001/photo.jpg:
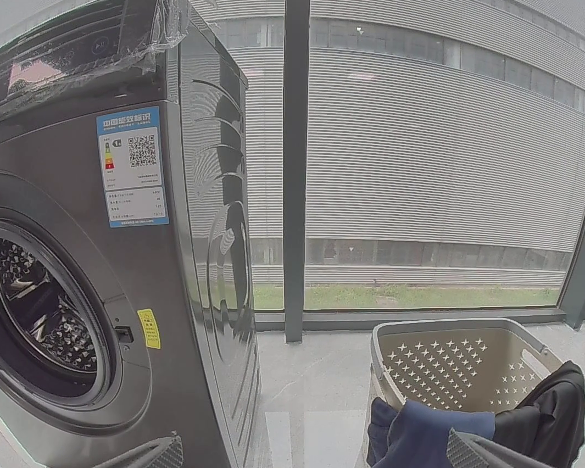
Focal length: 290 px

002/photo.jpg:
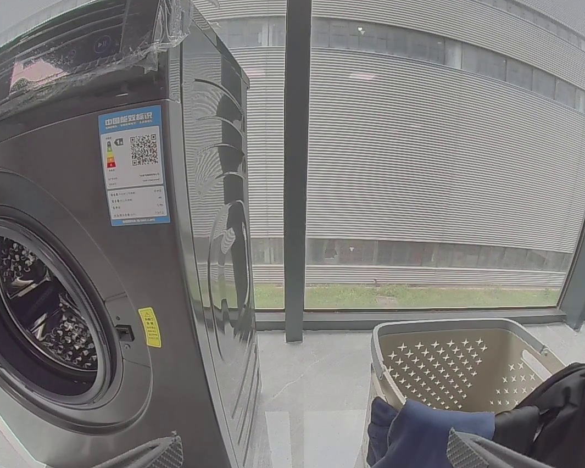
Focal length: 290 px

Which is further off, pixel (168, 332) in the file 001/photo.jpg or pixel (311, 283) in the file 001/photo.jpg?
pixel (311, 283) in the file 001/photo.jpg

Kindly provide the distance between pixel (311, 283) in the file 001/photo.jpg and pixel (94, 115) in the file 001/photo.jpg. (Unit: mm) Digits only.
1014

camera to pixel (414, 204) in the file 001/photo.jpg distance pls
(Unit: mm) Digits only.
1068

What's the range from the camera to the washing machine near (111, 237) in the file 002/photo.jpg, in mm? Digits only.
278

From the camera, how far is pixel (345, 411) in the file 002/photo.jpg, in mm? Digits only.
706

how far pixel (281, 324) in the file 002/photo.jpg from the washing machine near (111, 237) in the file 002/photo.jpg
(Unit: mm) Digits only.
925

